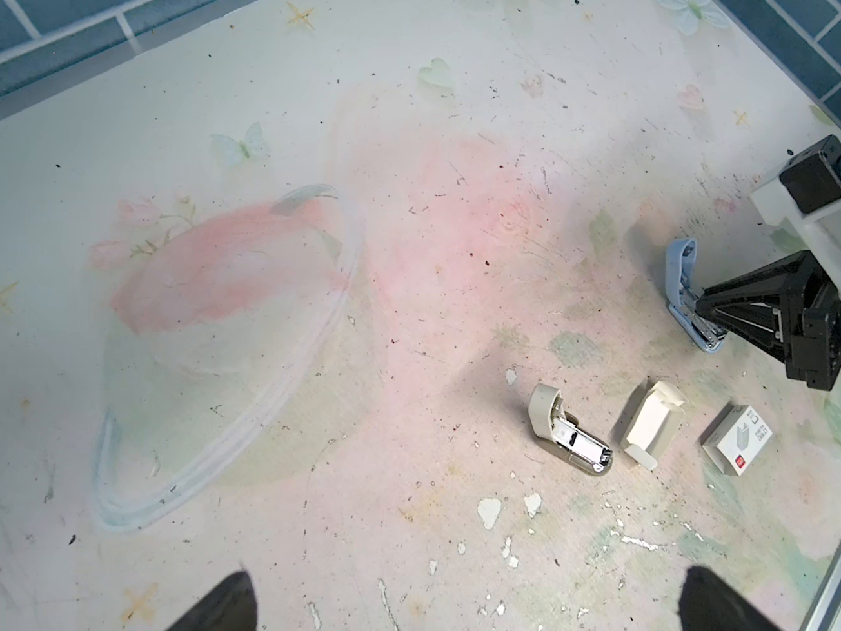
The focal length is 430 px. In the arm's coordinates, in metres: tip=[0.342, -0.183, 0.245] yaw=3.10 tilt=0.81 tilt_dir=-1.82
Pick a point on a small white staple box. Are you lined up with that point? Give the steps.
Small white staple box: pixel (742, 435)
Where the gripper would land, going straight down: (391, 523)
Error right in the picture ≈ 0.296 m
Error up in the picture ≈ 0.059 m
Picture right, in the arm's axes = (cos(yaw), sin(yaw)) = (cos(3.10), sin(3.10)) = (-0.999, 0.042)
Picture up, in the arm's axes = (-sin(yaw), cos(yaw)) = (-0.042, -0.999)
Move = error right * picture right + error up * picture up = 0.296 * (-0.999, 0.042) + 0.059 * (-0.042, -0.999) = (-0.298, -0.047) m
New position = tip + move = (0.342, -0.183) + (-0.298, -0.047) = (0.044, -0.230) m
Length of the move = sqrt((-0.298)^2 + (-0.047)^2) = 0.302 m
Lined up (within 0.02 m)? 0.302 >= 0.02, so no
